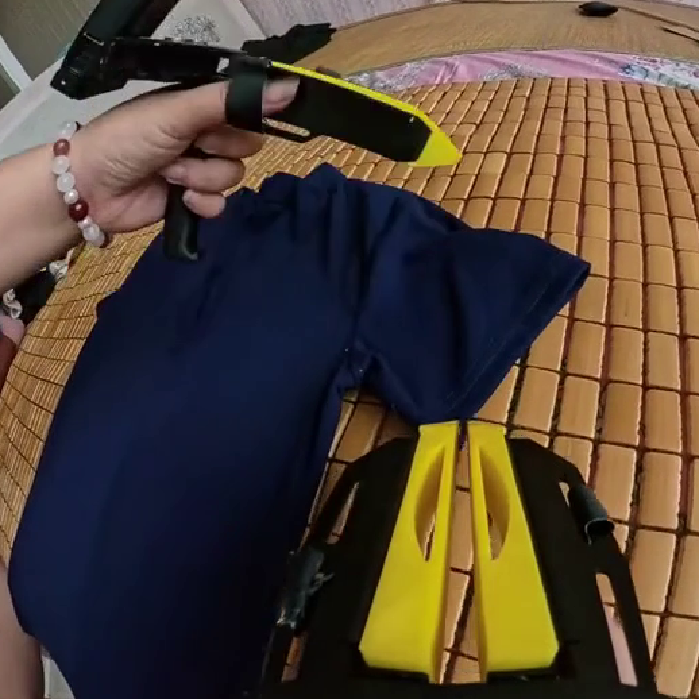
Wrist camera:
Nearer to camera: the surface at (138, 603), or the surface at (676, 281)? the surface at (676, 281)
Nearer to camera: the surface at (447, 308), or the surface at (498, 128)? the surface at (447, 308)
Nearer to camera: the surface at (221, 254), or the surface at (253, 537)? the surface at (253, 537)
Between the surface at (253, 537) and the surface at (138, 603), what's the distance? about 12.7 centimetres
